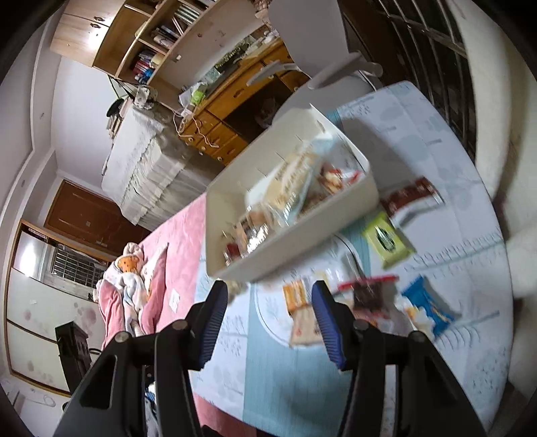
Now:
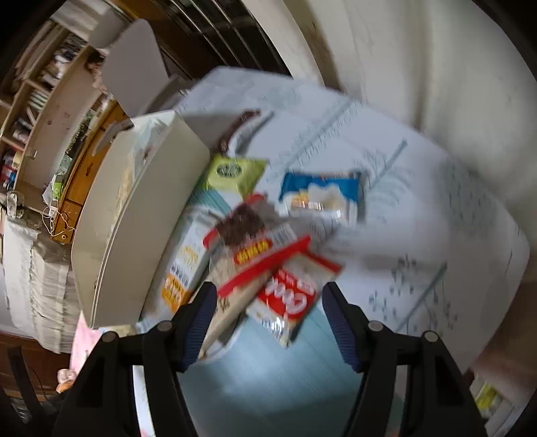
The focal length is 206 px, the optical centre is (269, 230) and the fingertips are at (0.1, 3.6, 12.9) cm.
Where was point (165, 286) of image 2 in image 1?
[292, 286]
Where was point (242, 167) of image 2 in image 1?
[396, 247]
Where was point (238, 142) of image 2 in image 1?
[404, 216]
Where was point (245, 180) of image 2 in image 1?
[391, 258]
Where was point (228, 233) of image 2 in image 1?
[359, 296]
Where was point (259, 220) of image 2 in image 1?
[381, 305]
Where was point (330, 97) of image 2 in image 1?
[490, 225]
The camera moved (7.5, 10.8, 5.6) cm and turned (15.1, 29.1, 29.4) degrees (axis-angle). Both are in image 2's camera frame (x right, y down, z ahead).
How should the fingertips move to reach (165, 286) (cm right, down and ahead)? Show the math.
Match in image 1: (292, 286)
Lens distortion: too large to triangulate
Depth ≈ 22.7 cm
Right of the camera ≈ -12.9 cm
Down from the camera ≈ 7.0 cm
Offset = (right, down, depth) − fingertips = (-12.9, 7.0, 22.7) − (0.1, 3.6, 12.9) = (-13.0, 3.4, 9.8) cm
Between the fingers? no
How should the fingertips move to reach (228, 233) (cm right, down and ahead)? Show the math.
Match in image 1: (359, 296)
Lens distortion: significant, but it mostly cancels in the depth
With the camera's turn undone = (359, 296) rotated by (-15.1, -29.1, -29.4) degrees = (289, 321)
Disparity in y = 321 − 233 = 88 px
Pixels from centre = 321 − 230 = 91 px
Depth = (focal length × move down − pixels from centre × move ahead) ÷ disparity = (206 × 10.8 − 91 × 5.6) ÷ 88 = (2224.8 − 509.6) ÷ 88 = 1715.2 ÷ 88 = 19.5 cm
Right of the camera = (x − centre x) × depth ÷ focal length = (228 − 269) × 19.5 ÷ 206 = -3.9 cm
Down from the camera = (y − centre y) × depth ÷ focal length = (233 − 230) × 19.5 ÷ 206 = 0.3 cm
Offset = (right, down, depth) − fingertips = (-3.9, 0.3, 19.5) − (0.1, 3.6, 12.9) = (-4.0, -3.3, 6.6) cm
Between the fingers? no
